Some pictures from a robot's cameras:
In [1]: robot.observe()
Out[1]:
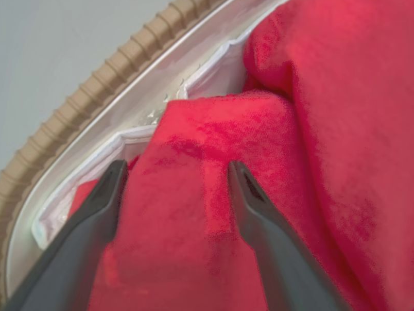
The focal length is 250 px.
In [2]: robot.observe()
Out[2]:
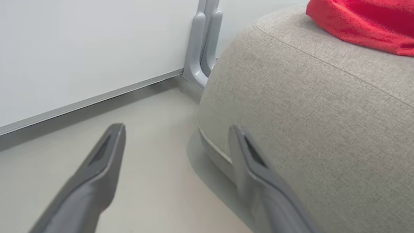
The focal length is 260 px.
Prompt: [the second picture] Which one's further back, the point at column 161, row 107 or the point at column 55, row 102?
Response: point at column 161, row 107

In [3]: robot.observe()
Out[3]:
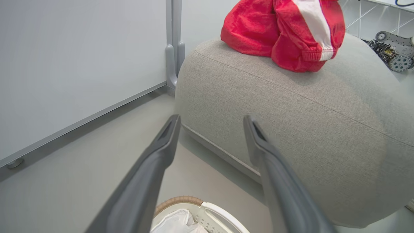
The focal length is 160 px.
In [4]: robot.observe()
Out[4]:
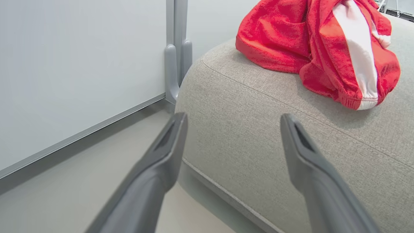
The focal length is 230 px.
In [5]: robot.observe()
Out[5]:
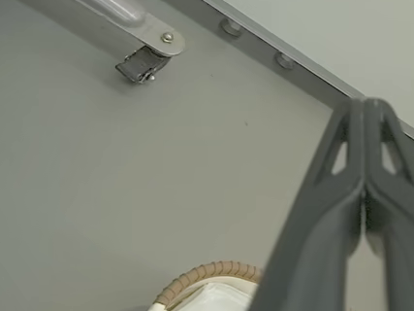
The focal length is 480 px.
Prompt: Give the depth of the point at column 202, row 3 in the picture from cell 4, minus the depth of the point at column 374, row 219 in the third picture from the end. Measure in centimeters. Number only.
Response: 42.2

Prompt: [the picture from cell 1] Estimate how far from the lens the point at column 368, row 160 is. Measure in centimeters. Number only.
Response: 9.9

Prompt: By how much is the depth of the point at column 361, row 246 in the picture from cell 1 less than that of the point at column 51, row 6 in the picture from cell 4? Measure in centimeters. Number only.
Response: 32.4

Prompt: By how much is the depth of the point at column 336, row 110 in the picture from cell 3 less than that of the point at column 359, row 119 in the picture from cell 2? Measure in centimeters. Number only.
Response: 5.2

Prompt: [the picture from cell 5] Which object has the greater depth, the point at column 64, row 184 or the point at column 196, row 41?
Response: point at column 196, row 41

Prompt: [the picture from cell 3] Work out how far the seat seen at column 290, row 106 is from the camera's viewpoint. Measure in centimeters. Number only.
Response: 28.4

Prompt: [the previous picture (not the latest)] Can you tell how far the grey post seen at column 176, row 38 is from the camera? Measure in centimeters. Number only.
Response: 69.4

